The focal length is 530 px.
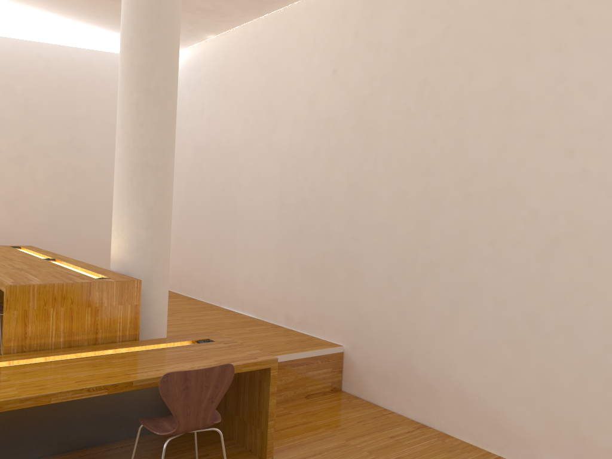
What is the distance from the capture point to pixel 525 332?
3.22 meters

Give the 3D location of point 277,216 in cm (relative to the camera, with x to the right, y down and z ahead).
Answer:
(-28, -13, 527)

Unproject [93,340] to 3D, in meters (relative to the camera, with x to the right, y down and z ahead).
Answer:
(-1.28, 0.67, 3.19)

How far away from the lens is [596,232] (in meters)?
2.92

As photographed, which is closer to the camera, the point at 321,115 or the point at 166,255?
the point at 166,255

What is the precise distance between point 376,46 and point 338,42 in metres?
0.49

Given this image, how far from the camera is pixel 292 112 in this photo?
16.8 feet

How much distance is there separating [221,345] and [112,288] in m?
0.75

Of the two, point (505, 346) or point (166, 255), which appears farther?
point (166, 255)

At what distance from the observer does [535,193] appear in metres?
3.19

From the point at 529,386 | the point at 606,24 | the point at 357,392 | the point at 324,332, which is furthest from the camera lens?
the point at 324,332

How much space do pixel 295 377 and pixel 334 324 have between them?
0.63m

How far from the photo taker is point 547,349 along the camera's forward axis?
311cm

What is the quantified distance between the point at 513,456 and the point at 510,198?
1.59 m

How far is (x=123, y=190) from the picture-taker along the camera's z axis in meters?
3.80

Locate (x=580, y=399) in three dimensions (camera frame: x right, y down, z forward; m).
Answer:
(1.53, 0.95, 2.96)

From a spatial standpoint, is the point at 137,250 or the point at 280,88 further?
the point at 280,88

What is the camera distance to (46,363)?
2757mm

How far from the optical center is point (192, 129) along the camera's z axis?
6770mm

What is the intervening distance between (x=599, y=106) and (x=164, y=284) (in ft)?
10.0

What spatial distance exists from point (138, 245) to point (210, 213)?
2569mm

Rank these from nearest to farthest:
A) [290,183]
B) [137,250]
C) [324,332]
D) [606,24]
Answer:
[606,24] → [137,250] → [324,332] → [290,183]

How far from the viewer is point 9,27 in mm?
6130
